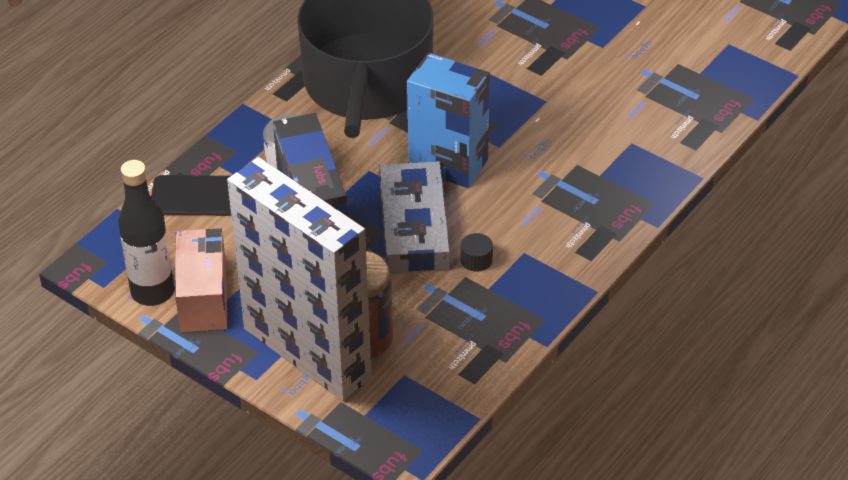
Q1. Say which is nearer to the lens: point <763, 312> or the cap located at <476, 252>.
A1. The cap located at <476, 252>.

Q2. Estimate the distance from the camera to the box located at <449, 118>. Answer in feet.
A2. ~9.1 feet.

Q3. How far does the phone located at <192, 195> lie from the point of view of this shot? Answer in feet.
A3. ~9.3 feet.

